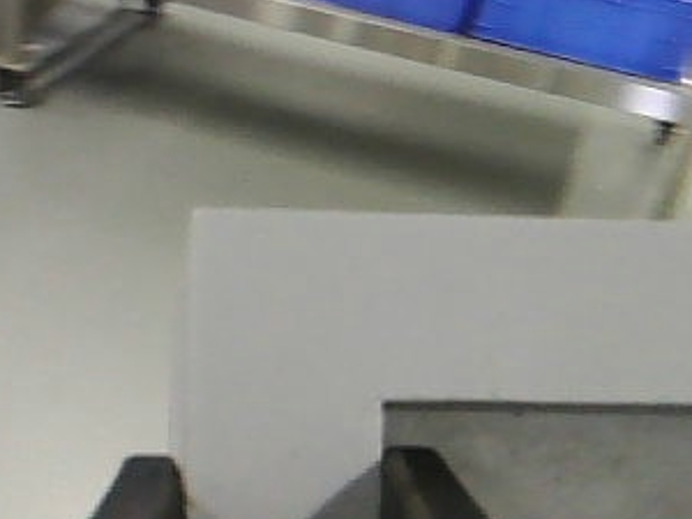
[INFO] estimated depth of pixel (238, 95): 108.6 in
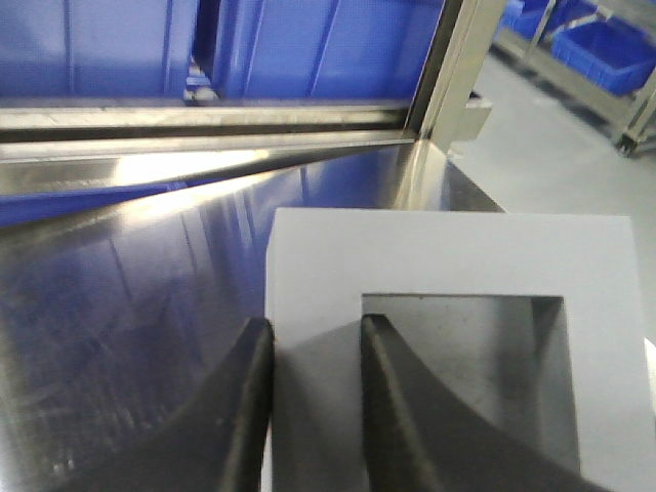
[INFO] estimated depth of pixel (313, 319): 4.7 in
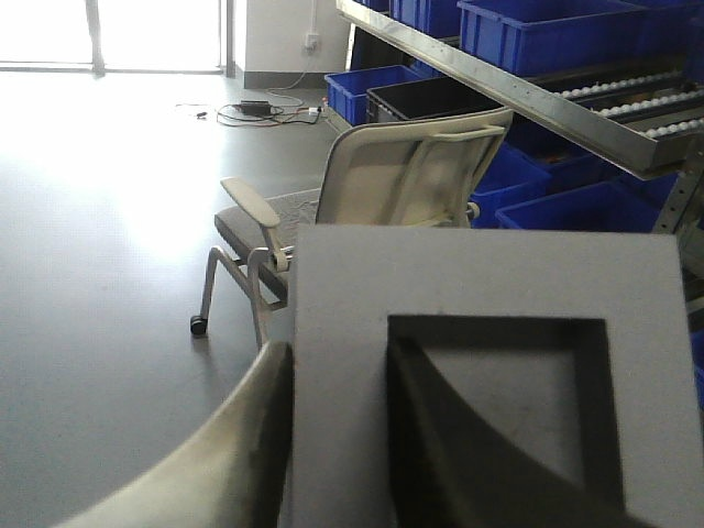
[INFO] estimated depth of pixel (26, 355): 58.8 in
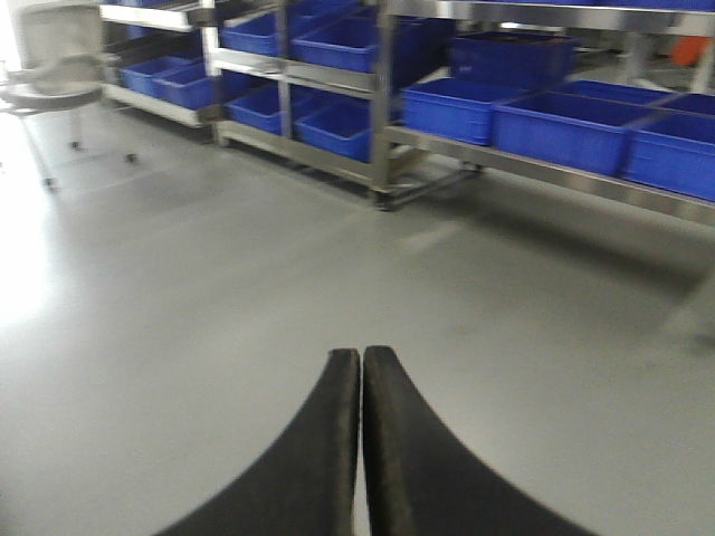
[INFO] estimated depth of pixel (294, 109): 115.5 in
